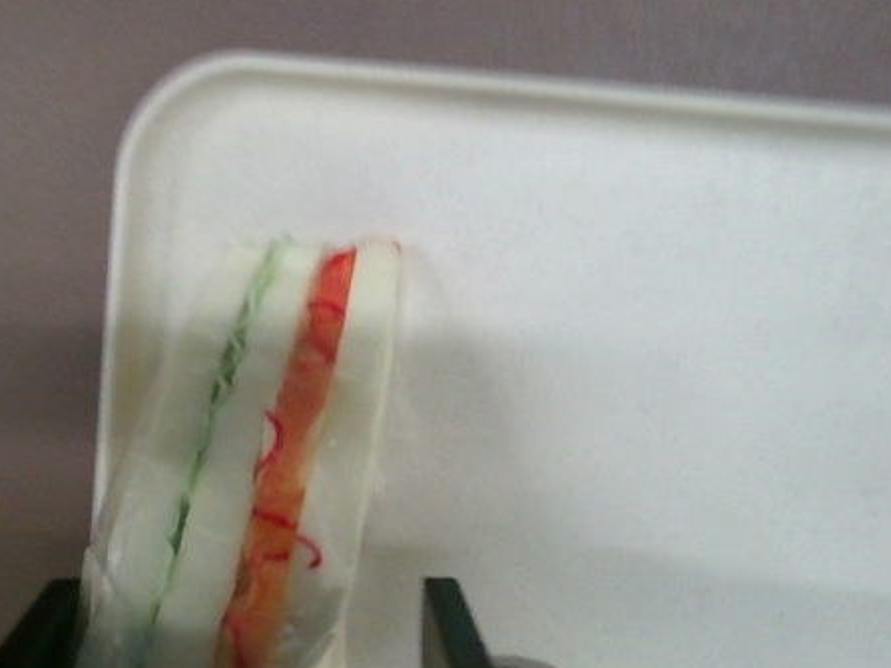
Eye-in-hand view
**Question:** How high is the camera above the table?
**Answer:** 20.5 centimeters

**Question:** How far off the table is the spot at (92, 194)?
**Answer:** 0.0 centimeters

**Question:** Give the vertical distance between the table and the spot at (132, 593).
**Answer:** 7.5 centimeters

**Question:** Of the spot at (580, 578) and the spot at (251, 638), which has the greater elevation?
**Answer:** the spot at (251, 638)

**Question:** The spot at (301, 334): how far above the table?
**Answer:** 2.6 centimeters

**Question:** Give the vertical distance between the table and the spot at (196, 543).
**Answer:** 6.5 centimeters

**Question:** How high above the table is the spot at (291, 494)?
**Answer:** 5.1 centimeters

